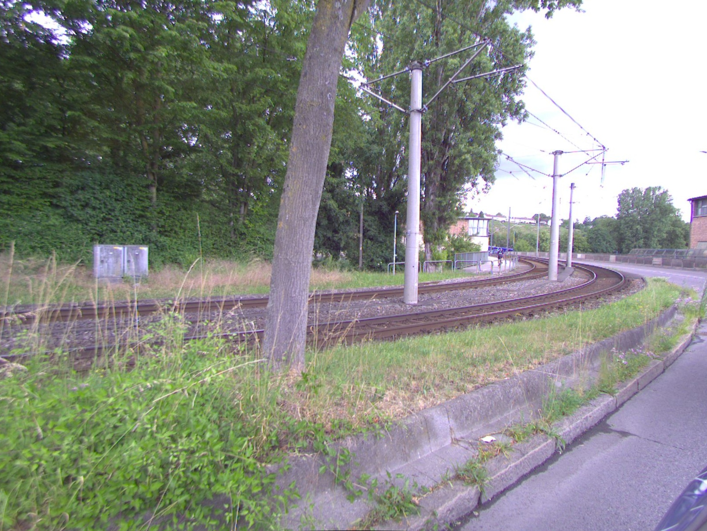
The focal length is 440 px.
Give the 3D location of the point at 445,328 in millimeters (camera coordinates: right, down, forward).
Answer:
(1769, 1151, 8424)

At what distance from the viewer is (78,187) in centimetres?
1603

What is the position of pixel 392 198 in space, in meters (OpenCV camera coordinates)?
(2.79, -4.55, 31.10)

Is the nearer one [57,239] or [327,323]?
[327,323]

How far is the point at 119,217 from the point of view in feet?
51.1

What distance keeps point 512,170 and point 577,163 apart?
10.5 ft

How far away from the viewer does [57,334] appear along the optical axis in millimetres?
7006

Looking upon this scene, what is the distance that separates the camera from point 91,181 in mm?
14976

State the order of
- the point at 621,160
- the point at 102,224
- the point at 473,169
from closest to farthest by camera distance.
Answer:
the point at 102,224 < the point at 621,160 < the point at 473,169

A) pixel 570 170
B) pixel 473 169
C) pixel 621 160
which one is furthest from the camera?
pixel 473 169

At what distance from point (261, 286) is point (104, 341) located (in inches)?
313

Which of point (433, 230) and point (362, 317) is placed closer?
point (362, 317)

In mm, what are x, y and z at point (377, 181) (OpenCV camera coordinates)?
(1712, -5872, 31666)

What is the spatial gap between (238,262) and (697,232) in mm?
63960

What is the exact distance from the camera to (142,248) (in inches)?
569

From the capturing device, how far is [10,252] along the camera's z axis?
13.8 meters

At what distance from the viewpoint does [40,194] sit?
1449cm

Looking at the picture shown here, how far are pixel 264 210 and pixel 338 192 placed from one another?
8.55 m

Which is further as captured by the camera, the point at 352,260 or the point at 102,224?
the point at 352,260

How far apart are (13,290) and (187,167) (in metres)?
8.44

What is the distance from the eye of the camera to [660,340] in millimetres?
7131

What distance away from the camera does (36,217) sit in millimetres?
14090

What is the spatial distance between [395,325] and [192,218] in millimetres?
11788
